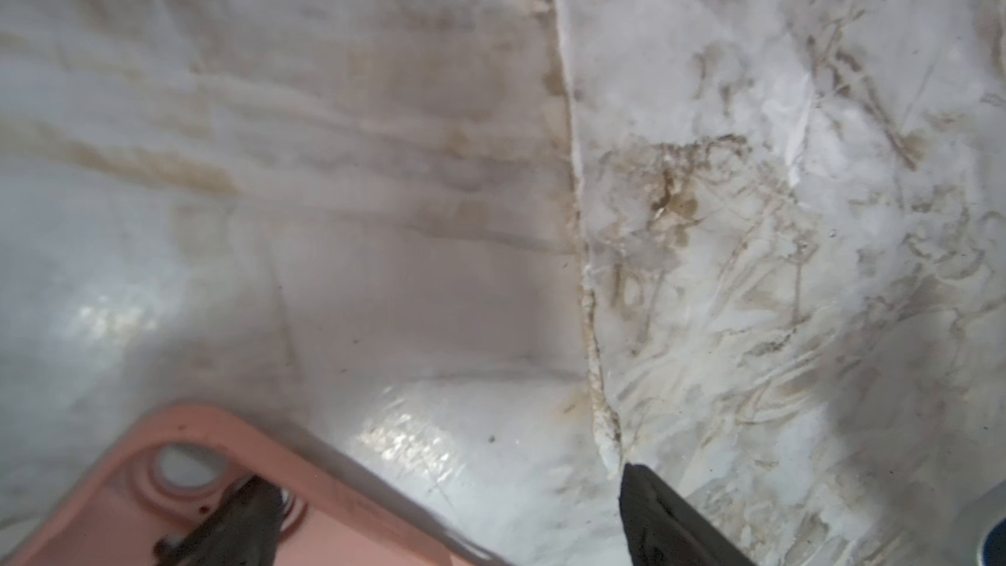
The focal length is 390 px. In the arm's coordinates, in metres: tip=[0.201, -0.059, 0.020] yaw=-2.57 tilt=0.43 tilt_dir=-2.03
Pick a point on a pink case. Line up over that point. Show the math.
Pink case: at (350, 551)
Where the gripper would land: (424, 452)
Offset right in the image ≈ -0.021 m
Offset up in the image ≈ -0.021 m
Image right, in the arm's axes = (cos(yaw), sin(yaw)) = (cos(-2.57), sin(-2.57)) = (-0.841, -0.541)
Image up, in the arm's axes = (-sin(yaw), cos(yaw)) = (0.541, -0.841)
Move = offset right × image right + offset up × image up = -0.021 × (-0.841, -0.541) + (-0.021) × (0.541, -0.841) = (0.006, 0.029) m
New position = tip + move = (0.201, -0.059) + (0.006, 0.029) = (0.207, -0.030) m
Distance to move = √(0.006² + 0.029²) = 0.030 m
Lined up to begin with (within 0.02 m)? 0.030 ≥ 0.02, so no
